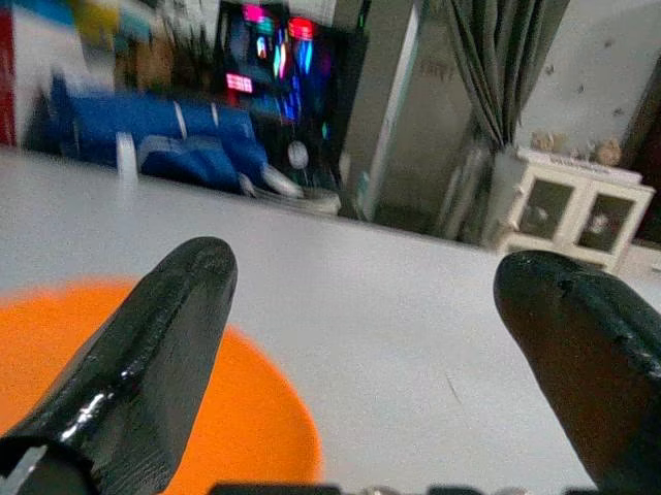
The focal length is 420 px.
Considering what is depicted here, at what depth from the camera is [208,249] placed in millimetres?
88

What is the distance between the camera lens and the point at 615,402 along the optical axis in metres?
0.07

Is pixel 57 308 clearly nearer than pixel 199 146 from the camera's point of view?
Yes

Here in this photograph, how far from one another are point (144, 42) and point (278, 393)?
1.02m

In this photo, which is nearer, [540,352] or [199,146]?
[540,352]

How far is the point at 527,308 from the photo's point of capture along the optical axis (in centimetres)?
9.1

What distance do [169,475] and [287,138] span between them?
3.210 ft

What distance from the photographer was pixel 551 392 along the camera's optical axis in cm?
8.4

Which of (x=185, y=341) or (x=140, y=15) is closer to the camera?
(x=185, y=341)

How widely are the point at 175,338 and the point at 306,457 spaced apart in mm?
144

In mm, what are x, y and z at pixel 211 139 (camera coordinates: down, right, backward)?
(-186, -216, -742)

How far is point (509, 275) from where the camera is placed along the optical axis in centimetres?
9.8

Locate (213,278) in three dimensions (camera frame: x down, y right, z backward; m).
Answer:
(0.007, -0.024, -0.084)

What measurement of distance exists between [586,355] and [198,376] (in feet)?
0.23

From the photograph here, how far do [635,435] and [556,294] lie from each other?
0.03 meters

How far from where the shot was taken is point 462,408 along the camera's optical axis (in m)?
0.28

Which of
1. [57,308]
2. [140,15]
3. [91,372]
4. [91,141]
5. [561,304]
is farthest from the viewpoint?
[140,15]

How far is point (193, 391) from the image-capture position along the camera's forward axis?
7.8 centimetres

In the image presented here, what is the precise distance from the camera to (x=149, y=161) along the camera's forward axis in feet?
2.26

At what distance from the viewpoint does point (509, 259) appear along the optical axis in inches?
3.92

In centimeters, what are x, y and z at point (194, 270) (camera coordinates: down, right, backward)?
(0.5, -2.6, -7.8)

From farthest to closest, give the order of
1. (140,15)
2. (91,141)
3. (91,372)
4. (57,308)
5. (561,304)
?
(140,15)
(91,141)
(57,308)
(561,304)
(91,372)

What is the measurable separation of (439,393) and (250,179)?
59.3 cm
